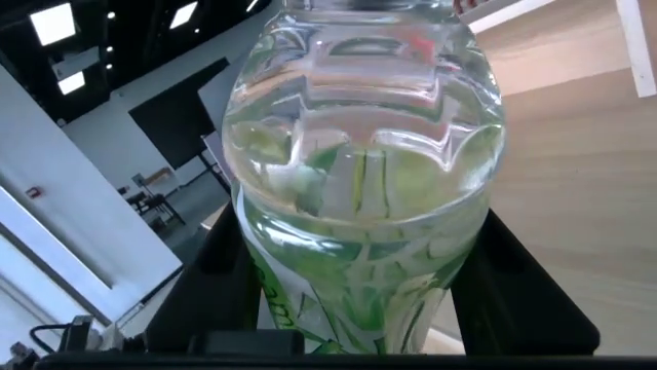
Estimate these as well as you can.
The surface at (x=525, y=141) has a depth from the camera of 500 millimeters.
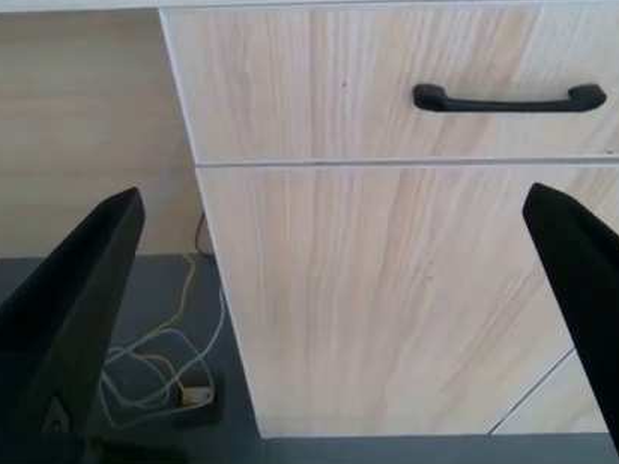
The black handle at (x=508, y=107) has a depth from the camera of 350 millimeters.
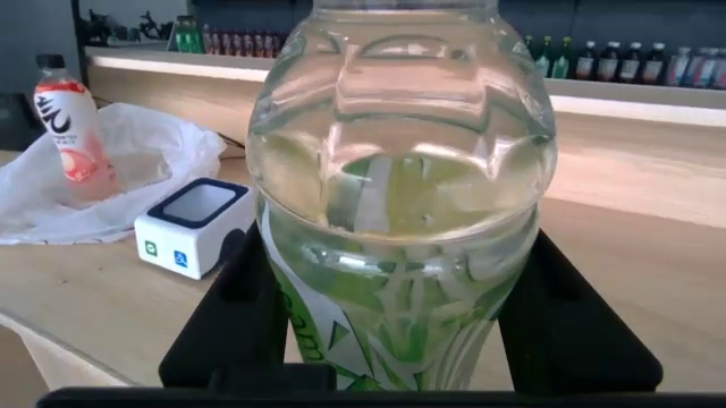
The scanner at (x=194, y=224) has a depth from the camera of 399 millimeters.
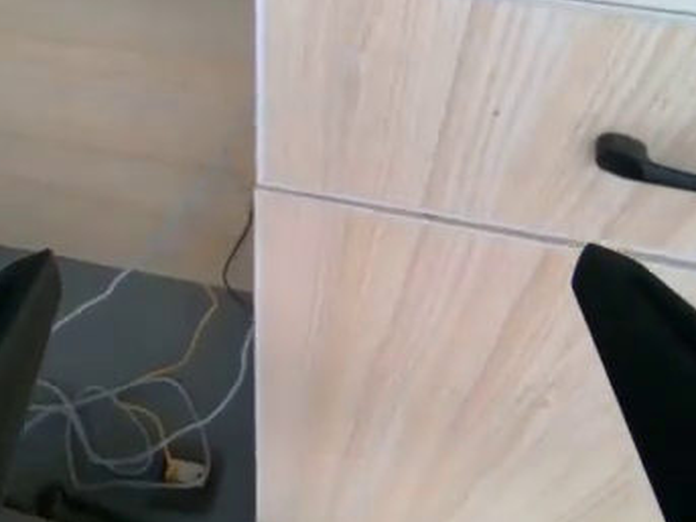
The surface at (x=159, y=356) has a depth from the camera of 1203 millimeters.
